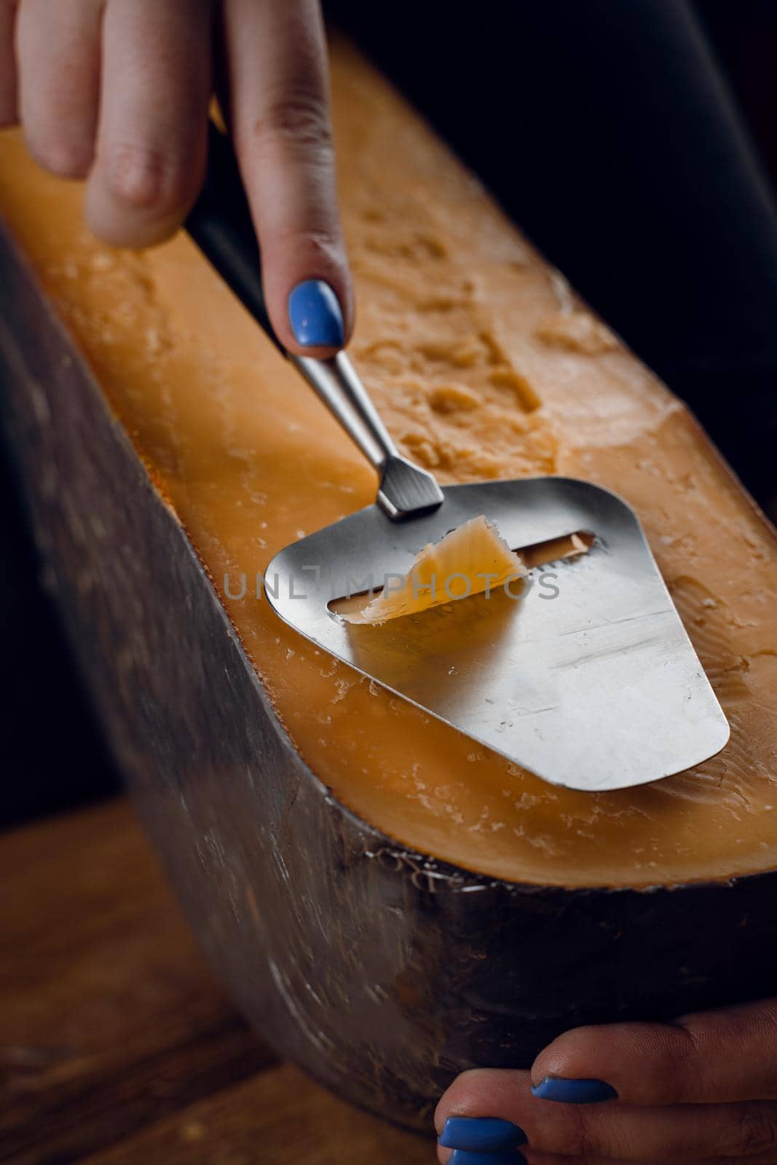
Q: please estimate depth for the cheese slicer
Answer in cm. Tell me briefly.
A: It's 27.4 cm away.
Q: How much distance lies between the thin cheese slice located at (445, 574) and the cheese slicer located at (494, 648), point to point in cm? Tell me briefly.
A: About 1.5 cm.
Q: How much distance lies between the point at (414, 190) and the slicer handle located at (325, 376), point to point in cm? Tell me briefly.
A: It comes to 12.1 cm.
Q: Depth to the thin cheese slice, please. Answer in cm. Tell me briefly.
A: Maybe 27.8 cm.
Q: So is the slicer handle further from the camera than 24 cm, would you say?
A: Yes.
